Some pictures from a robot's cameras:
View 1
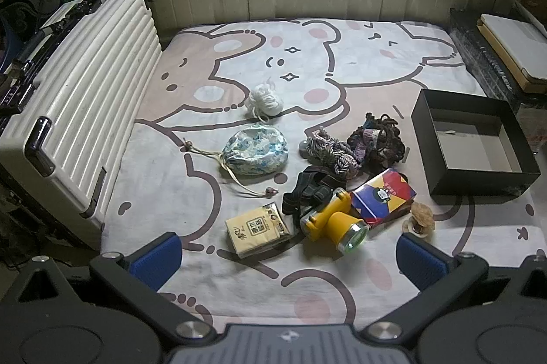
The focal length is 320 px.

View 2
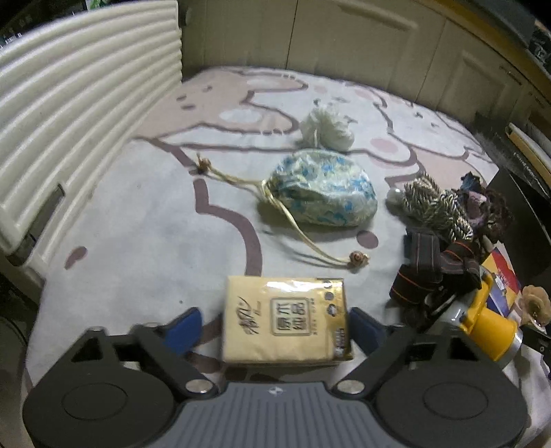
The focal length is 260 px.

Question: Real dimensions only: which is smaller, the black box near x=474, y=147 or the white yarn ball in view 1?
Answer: The white yarn ball

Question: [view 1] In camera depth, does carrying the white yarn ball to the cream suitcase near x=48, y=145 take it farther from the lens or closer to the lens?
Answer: Closer

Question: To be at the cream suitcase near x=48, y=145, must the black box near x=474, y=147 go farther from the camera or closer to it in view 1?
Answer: Closer

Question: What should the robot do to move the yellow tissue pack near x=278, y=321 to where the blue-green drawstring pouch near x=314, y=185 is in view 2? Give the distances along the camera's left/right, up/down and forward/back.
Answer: Right 3.1 centimetres, up 8.8 centimetres, forward 8.0 centimetres

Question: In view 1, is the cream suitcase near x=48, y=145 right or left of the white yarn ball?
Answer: Left

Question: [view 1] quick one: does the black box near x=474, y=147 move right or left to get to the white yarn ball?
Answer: Left

